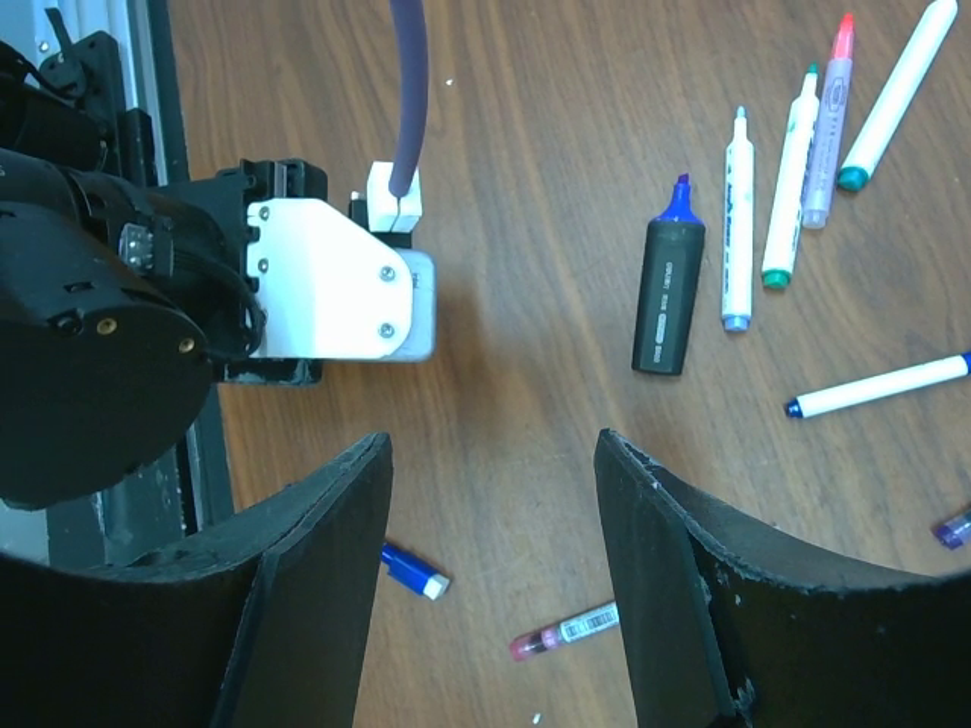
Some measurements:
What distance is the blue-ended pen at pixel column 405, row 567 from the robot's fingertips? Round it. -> It measures 0.19m.
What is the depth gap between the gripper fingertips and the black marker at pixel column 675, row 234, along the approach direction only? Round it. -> Roughly 0.15m ahead of the tips.
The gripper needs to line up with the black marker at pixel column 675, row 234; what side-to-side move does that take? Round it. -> 0.09m right, roughly.
